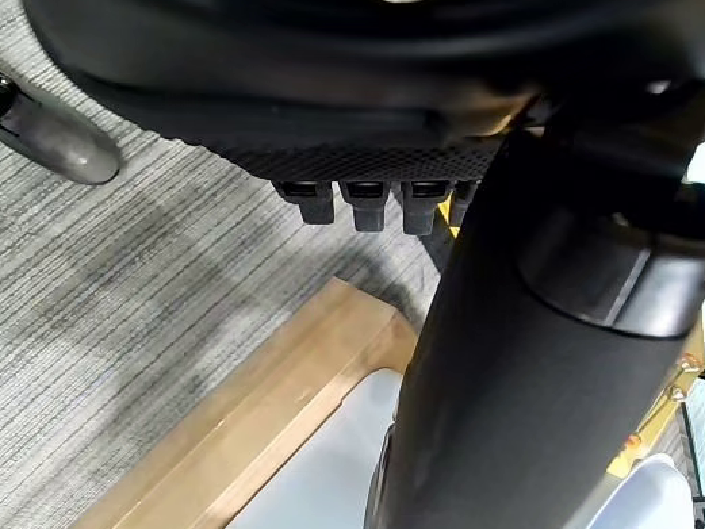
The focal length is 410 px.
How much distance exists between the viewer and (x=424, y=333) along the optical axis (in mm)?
77

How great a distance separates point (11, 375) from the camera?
0.500 m

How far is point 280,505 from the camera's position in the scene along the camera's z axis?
1.370 feet

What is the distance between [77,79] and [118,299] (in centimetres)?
52.7

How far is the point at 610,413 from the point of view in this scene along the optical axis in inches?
2.41

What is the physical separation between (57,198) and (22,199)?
0.099 feet

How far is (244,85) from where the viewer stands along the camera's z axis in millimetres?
55

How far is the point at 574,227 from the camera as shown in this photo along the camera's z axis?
5.0 centimetres

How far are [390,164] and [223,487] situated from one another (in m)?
0.452

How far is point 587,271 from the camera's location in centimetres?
5.1

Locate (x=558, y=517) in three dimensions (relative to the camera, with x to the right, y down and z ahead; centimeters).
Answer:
(4.1, 5.1, 7.9)

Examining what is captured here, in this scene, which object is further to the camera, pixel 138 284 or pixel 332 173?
pixel 138 284

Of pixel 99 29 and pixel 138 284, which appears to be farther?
pixel 138 284

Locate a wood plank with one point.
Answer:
(229, 441)

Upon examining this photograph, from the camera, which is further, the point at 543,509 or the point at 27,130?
the point at 27,130

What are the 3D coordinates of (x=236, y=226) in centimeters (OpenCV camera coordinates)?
(-15.1, -4.8, 55.8)

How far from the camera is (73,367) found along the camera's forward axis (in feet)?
1.711

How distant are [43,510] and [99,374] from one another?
0.176m
